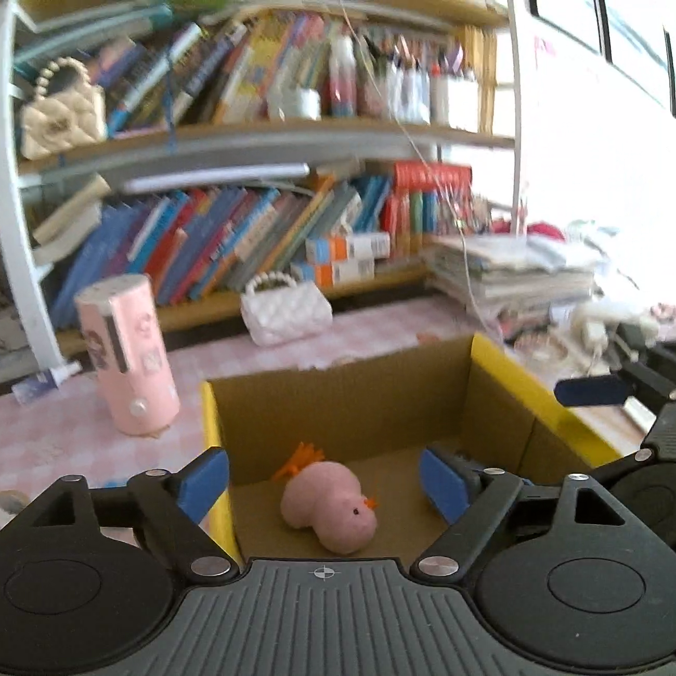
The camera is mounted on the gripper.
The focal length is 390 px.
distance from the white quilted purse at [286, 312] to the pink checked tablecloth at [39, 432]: 386 mm.
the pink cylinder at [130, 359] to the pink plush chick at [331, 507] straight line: 240 mm.
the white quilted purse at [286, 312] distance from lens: 557 mm.
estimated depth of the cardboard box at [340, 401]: 314 mm.
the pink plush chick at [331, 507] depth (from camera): 264 mm.
